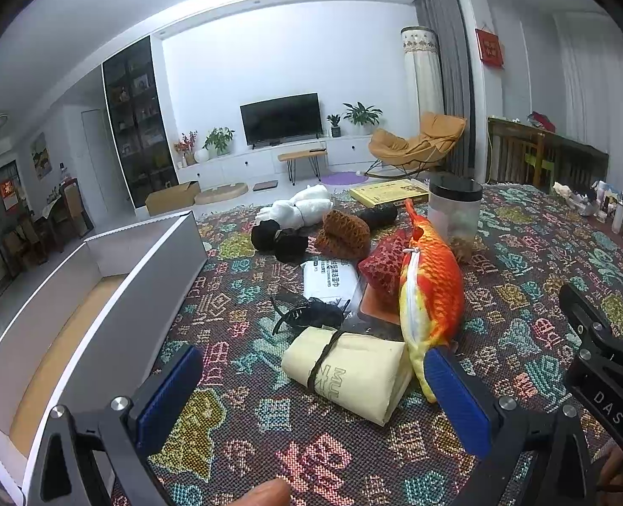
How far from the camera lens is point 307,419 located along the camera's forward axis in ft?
0.654

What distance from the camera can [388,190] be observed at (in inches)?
24.33

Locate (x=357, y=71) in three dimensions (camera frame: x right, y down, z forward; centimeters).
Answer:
(51.7, -206.8, 241.0)

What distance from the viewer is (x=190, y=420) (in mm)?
200

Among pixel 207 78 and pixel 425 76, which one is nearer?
pixel 425 76

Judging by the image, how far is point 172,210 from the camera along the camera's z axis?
2.659 metres

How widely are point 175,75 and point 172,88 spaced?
17.5 centimetres

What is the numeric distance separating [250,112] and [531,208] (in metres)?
2.895

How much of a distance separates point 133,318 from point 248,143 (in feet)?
9.731

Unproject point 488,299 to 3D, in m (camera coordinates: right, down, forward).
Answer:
(0.237, 0.058, 0.288)

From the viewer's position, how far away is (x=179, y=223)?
0.384 meters

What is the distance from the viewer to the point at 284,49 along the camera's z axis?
2301 mm

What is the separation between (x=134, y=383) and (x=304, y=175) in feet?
9.156

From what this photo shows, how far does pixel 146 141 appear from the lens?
8.486ft

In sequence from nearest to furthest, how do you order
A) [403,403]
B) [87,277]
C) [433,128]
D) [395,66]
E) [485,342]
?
1. [403,403]
2. [485,342]
3. [87,277]
4. [433,128]
5. [395,66]

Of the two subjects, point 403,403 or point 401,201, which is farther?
point 401,201

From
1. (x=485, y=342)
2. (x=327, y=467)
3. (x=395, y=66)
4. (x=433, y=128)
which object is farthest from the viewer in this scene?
(x=395, y=66)

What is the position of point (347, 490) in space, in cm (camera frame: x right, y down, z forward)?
(2.8, 18.1, 13.6)

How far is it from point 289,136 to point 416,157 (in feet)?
5.047

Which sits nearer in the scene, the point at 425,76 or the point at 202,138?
the point at 425,76

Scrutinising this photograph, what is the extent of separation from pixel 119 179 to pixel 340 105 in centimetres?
329.1

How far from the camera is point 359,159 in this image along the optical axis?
9.217ft

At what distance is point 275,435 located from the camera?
18.7cm
